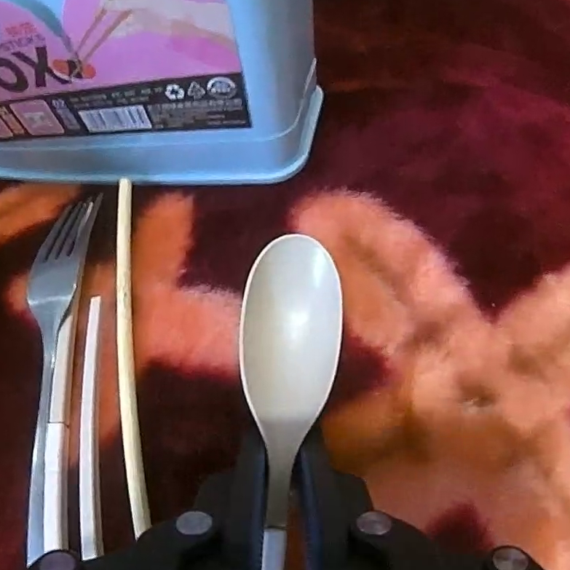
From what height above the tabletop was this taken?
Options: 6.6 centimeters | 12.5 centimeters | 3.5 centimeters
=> 12.5 centimeters
